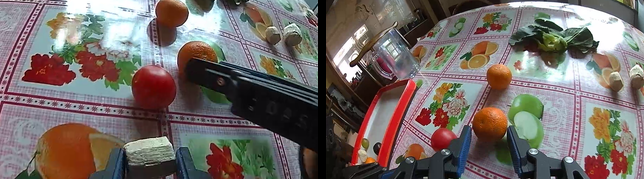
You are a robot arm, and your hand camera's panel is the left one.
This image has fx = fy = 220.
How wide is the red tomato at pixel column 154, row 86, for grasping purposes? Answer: 1.2 in
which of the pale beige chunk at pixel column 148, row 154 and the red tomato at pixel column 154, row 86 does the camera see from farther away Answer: the red tomato
